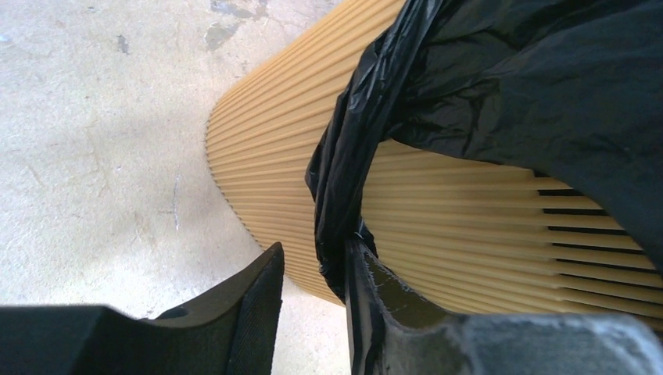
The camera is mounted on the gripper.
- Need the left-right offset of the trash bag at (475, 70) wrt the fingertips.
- Right: 4 centimetres.
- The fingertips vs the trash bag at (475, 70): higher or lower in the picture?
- Lower.
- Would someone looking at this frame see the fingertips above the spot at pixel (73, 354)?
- Yes.
